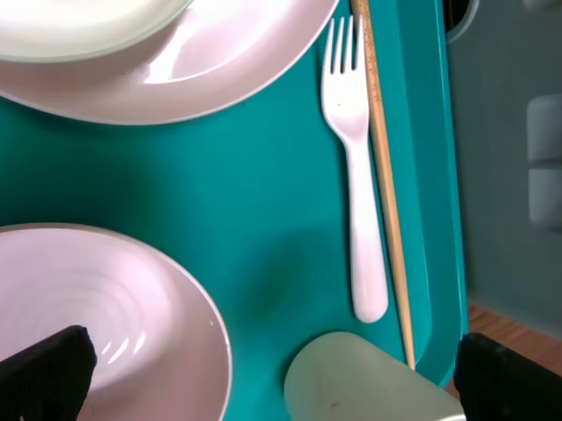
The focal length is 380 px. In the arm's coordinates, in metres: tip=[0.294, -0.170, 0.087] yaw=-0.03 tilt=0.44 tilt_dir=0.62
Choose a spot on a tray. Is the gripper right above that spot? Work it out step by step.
Tray: at (218, 185)
Spot straight below the gripper: (204, 245)
Gap right in the image ≈ 0.008 m
Gap up in the image ≈ 0.028 m
Image right, in the arm's axes = (cos(yaw), sin(yaw)) = (cos(-0.03), sin(-0.03)) = (1.000, -0.030)
Image up, in the arm's axes = (-sin(yaw), cos(yaw)) = (0.030, 1.000)
Move = gap right × image right + gap up × image up = 0.008 × (1.000, -0.030) + 0.028 × (0.030, 1.000) = (0.009, 0.028) m
Target = tip + move = (0.294, -0.170) + (0.009, 0.028) = (0.303, -0.142) m
Distance to move = √(0.009² + 0.028²) = 0.029 m
Lined up (within 0.02 m)? 0.029 ≥ 0.02, so no
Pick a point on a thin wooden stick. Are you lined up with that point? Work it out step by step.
Thin wooden stick: at (406, 326)
Spot straight below the gripper: (204, 245)
Gap right in the image ≈ 0.122 m
Gap up in the image ≈ -0.062 m
Image right, in the arm's axes = (cos(yaw), sin(yaw)) = (cos(-0.03), sin(-0.03)) = (1.000, -0.030)
Image up, in the arm's axes = (-sin(yaw), cos(yaw)) = (0.030, 1.000)
Move = gap right × image right + gap up × image up = 0.122 × (1.000, -0.030) + (-0.062) × (0.030, 1.000) = (0.120, -0.066) m
Target = tip + move = (0.294, -0.170) + (0.120, -0.066) = (0.414, -0.236) m
Distance to move = √(0.120² + (-0.066)²) = 0.137 m
Lined up (within 0.02 m)? 0.137 ≥ 0.02, so no
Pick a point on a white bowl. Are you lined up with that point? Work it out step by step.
White bowl: at (33, 31)
Spot straight below the gripper: (204, 245)
Gap right in the image ≈ -0.061 m
Gap up in the image ≈ 0.087 m
Image right, in the arm's axes = (cos(yaw), sin(yaw)) = (cos(-0.03), sin(-0.03)) = (1.000, -0.030)
Image up, in the arm's axes = (-sin(yaw), cos(yaw)) = (0.030, 1.000)
Move = gap right × image right + gap up × image up = -0.061 × (1.000, -0.030) + 0.087 × (0.030, 1.000) = (-0.058, 0.089) m
Target = tip + move = (0.294, -0.170) + (-0.058, 0.089) = (0.236, -0.081) m
Distance to move = √((-0.058)² + 0.089²) = 0.106 m
Lined up (within 0.02 m)? 0.106 ≥ 0.02, so no
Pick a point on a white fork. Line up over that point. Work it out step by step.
White fork: at (343, 80)
Spot straight below the gripper: (204, 245)
Gap right in the image ≈ 0.068 m
Gap up in the image ≈ 0.078 m
Image right, in the arm's axes = (cos(yaw), sin(yaw)) = (cos(-0.03), sin(-0.03)) = (1.000, -0.030)
Image up, in the arm's axes = (-sin(yaw), cos(yaw)) = (0.030, 1.000)
Move = gap right × image right + gap up × image up = 0.068 × (1.000, -0.030) + 0.078 × (0.030, 1.000) = (0.070, 0.076) m
Target = tip + move = (0.294, -0.170) + (0.070, 0.076) = (0.364, -0.094) m
Distance to move = √(0.070² + 0.076²) = 0.103 m
Lined up before moving (within 0.02 m)? 0.103 ≥ 0.02, so no
